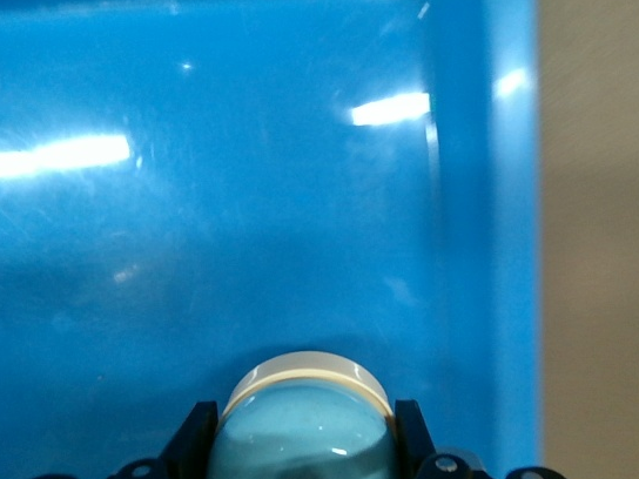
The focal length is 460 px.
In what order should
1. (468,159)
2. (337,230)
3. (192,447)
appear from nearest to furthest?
(192,447) < (468,159) < (337,230)

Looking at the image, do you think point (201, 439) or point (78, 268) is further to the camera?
point (78, 268)

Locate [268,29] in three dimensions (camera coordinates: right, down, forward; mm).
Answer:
(-17, -72, 158)

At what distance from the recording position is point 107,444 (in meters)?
0.179

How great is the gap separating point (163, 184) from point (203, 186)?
0.047ft

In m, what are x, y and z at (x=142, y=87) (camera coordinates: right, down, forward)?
(-0.061, -0.053, 0.161)

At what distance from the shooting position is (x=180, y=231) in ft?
0.552

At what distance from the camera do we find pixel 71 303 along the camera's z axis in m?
0.172

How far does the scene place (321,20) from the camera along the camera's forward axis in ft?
0.517

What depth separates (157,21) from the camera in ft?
0.518

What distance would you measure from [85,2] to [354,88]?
0.094 meters

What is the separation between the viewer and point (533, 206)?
13.9 centimetres

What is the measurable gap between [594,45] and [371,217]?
0.338 ft

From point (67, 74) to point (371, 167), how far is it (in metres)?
0.110

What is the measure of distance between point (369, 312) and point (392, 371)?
26 mm

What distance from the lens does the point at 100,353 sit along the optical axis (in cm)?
17.4

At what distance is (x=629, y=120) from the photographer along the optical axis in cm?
16.7

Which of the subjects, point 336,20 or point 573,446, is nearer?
point 336,20

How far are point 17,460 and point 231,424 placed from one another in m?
0.109

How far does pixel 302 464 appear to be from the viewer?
0.121 metres

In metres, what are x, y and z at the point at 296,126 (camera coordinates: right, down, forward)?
(-0.008, -0.040, 0.163)

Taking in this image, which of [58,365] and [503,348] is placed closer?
[503,348]

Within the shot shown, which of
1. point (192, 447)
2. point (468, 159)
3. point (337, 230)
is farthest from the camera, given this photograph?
point (337, 230)
